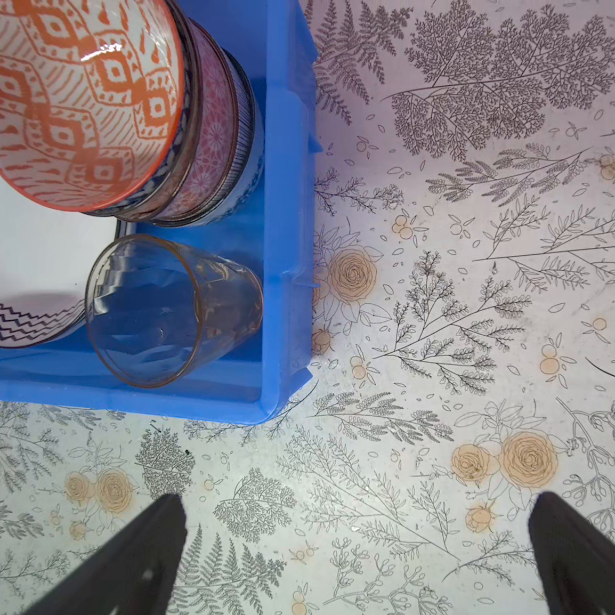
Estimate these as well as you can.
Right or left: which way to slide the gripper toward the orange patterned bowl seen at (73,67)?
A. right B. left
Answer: B
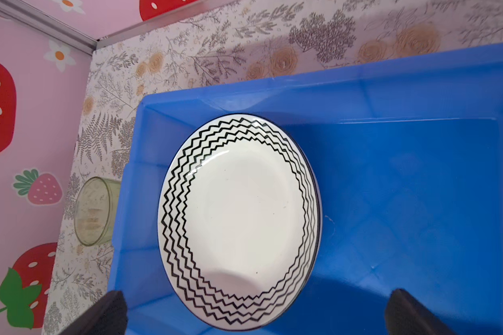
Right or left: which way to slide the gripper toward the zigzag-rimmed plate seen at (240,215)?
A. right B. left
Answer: B
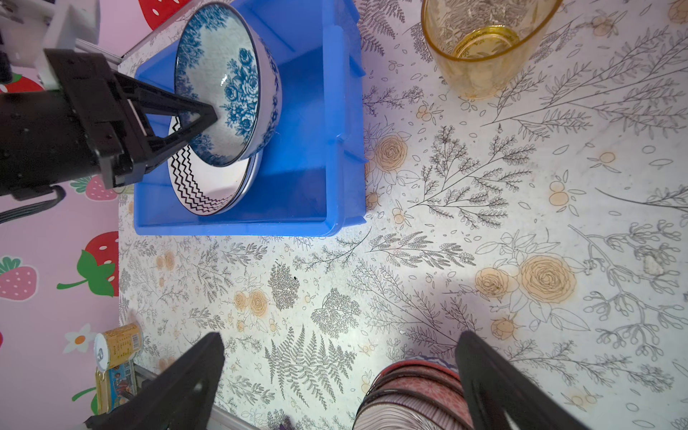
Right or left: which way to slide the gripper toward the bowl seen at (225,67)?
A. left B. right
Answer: A
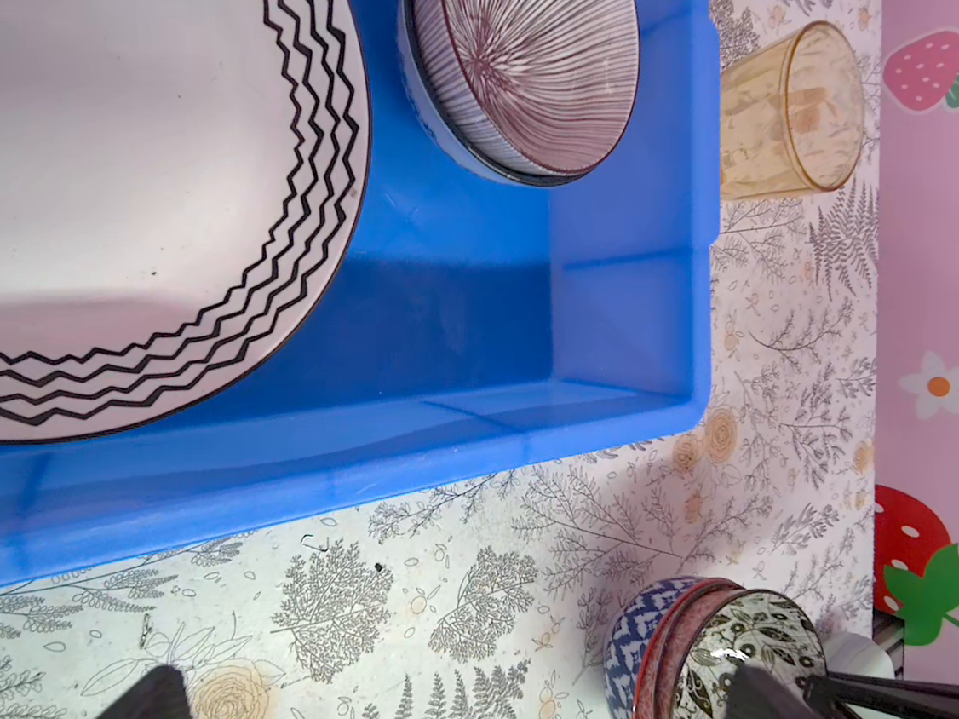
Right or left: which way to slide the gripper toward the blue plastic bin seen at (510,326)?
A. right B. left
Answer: A
